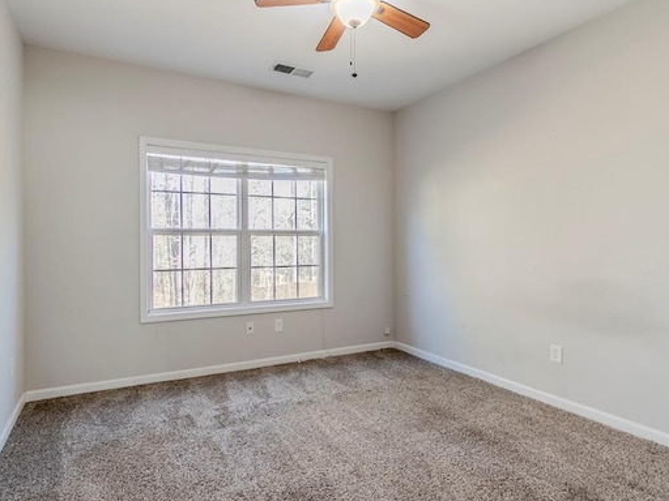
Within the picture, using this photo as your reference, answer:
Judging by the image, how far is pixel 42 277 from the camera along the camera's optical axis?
3.11 metres

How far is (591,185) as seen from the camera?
2899mm

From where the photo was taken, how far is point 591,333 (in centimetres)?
293

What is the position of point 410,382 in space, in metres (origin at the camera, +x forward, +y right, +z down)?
(3.63, 0.65, 1.14)

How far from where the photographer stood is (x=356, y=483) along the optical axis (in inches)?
83.9

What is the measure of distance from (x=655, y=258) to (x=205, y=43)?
336 cm

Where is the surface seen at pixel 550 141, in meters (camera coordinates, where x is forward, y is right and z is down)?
(3.14, 1.60, -0.81)

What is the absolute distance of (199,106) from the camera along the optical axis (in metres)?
3.70

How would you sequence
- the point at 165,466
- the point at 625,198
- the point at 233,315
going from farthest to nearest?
1. the point at 233,315
2. the point at 625,198
3. the point at 165,466

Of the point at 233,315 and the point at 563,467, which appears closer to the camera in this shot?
the point at 563,467

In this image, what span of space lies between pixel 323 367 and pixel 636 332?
2473 mm

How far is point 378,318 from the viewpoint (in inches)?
186

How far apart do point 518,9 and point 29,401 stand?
4.42 meters

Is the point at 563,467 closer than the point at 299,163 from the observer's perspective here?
Yes

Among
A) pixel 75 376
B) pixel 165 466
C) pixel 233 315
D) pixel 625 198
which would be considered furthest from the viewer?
pixel 233 315

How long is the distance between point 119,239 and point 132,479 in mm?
1947

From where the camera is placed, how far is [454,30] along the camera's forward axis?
9.65 ft

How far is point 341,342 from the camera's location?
4500mm

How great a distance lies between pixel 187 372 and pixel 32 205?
72.9 inches

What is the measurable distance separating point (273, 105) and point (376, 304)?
7.93 feet

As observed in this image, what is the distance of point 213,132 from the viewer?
3.77 meters

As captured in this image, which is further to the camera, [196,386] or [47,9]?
[196,386]

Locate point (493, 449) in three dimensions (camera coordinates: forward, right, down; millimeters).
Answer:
(2483, 916, 1154)
